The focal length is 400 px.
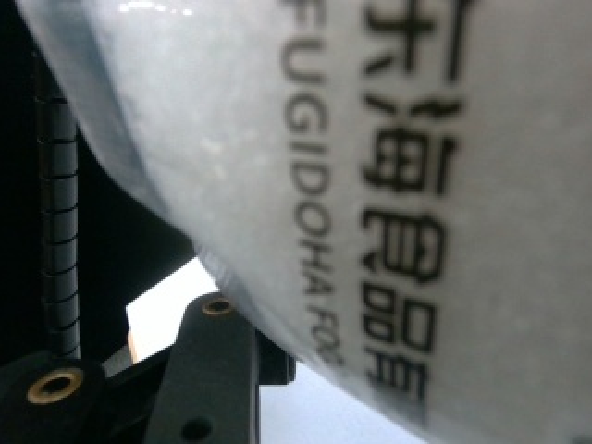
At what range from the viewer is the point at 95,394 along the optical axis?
7.1cm

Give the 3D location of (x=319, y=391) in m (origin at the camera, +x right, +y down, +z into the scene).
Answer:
(0.015, 0.106, 0.252)

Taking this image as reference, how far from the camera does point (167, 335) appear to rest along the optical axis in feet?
1.176

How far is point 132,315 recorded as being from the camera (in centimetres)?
40.9

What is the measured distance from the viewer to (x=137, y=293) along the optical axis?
431 millimetres

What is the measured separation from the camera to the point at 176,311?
1.234ft

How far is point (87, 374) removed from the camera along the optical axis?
0.246 ft

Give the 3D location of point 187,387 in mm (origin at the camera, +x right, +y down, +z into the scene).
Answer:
(-19, 29, 71)

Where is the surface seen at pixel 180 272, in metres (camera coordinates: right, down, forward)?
(-0.117, 0.052, 0.419)

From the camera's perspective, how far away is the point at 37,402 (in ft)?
0.227

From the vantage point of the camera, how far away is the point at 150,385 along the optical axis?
8.2 cm

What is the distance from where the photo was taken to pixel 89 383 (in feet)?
0.239
